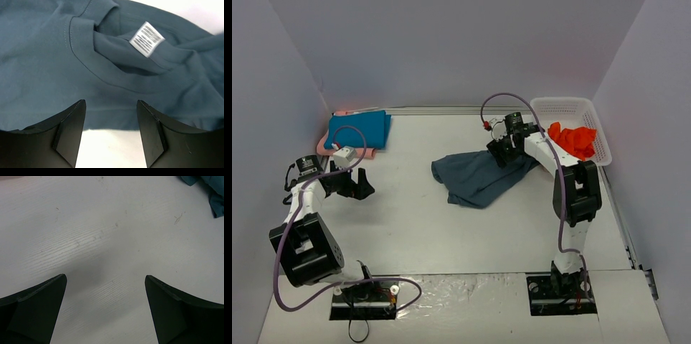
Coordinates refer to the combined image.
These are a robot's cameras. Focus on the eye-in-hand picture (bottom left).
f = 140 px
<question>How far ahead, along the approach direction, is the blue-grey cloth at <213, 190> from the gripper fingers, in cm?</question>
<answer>Estimated 22.5 cm.</answer>
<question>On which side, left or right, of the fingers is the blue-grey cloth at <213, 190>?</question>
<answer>Going by the photo, right.</answer>
